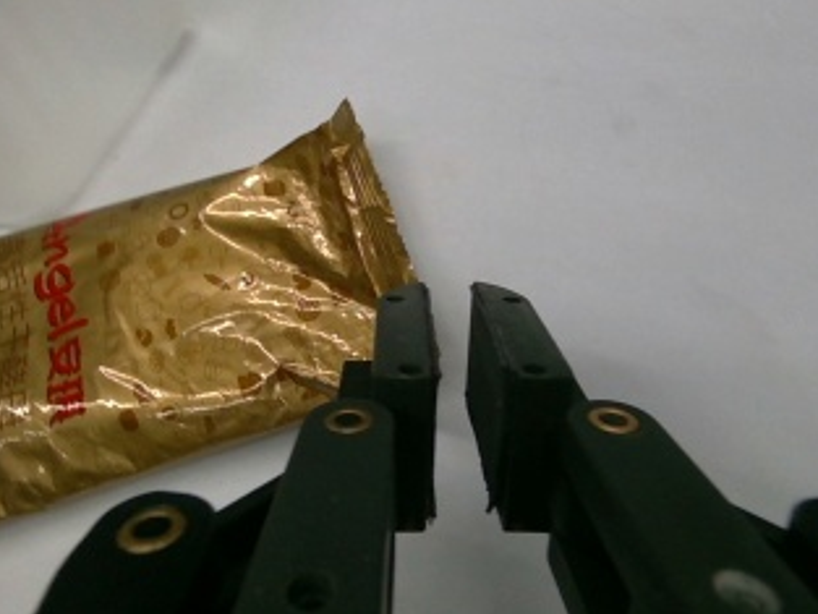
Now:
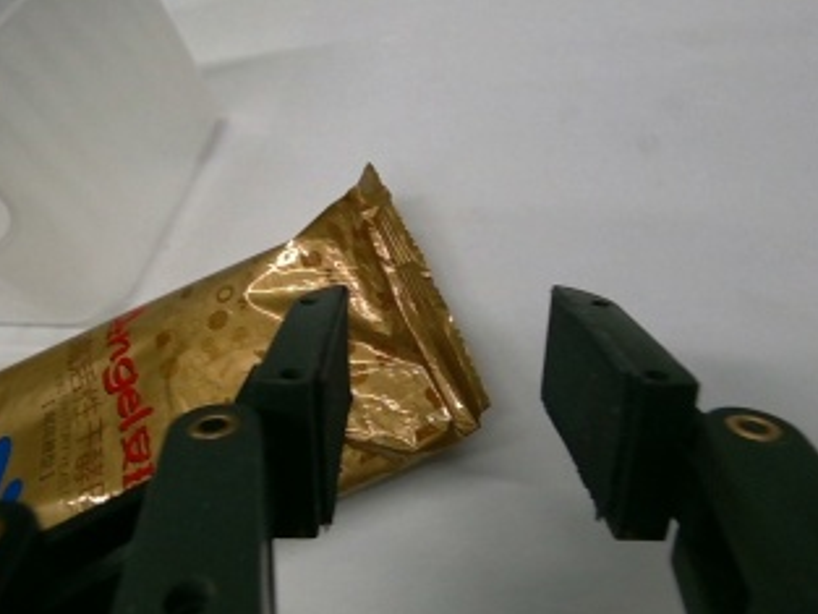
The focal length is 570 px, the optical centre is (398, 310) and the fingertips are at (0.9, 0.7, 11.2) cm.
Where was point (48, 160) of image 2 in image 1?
out of view
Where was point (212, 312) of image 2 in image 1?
[163, 228]
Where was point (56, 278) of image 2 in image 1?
out of view
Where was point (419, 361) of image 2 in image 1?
[374, 306]
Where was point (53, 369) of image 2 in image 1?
out of view
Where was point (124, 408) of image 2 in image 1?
[55, 317]
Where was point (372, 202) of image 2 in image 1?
[343, 140]
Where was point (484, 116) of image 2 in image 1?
[468, 70]
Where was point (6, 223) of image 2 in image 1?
out of view
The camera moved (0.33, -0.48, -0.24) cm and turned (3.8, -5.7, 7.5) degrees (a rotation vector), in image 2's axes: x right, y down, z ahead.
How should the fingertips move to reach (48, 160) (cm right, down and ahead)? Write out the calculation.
In image 1: out of view, so can't triangulate
Estimated depth ≈ 18.2 cm
Right of the camera = (x − centre x) × depth ÷ focal length = (48 − 398) × 18.2 ÷ 570 = -11.2 cm
Down from the camera = (y − centre y) × depth ÷ focal length = (160 − 310) × 18.2 ÷ 570 = -4.8 cm
From the fingertips = (right, down, depth) − fingertips = (-11.2, -4.8, 18.2) − (0.9, 0.7, 11.2) = (-12.1, -5.5, 7.0) cm
Between the fingers? no
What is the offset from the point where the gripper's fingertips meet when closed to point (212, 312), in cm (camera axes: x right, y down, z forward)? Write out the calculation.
In image 1: (163, 228)
Lens distortion: small
Without the rotation = (163, 228) rotated by (-3.8, 5.7, -7.5) degrees = (222, 295)
Disparity in y = 295 − 312 = -17 px
Pixels from centre = 295 − 310 = -15 px
Depth = (focal length × move down − pixels from centre × move ahead) ÷ disparity = (570 × (-0.48) − (-15) × (-0.24)) ÷ (-17) = (-273.6 − 3.6) ÷ (-17) = -277.2 ÷ (-17) = 16.3 cm
Right of the camera = (x − centre x) × depth ÷ focal length = (212 − 398) × 16.3 ÷ 570 = -5.3 cm
Down from the camera = (y − centre y) × depth ÷ focal length = (312 − 310) × 16.3 ÷ 570 = 0.1 cm
From the fingertips = (right, down, depth) − fingertips = (-5.3, 0.1, 16.3) − (0.9, 0.7, 11.2) = (-6.2, -0.6, 5.1) cm
Between the fingers? no
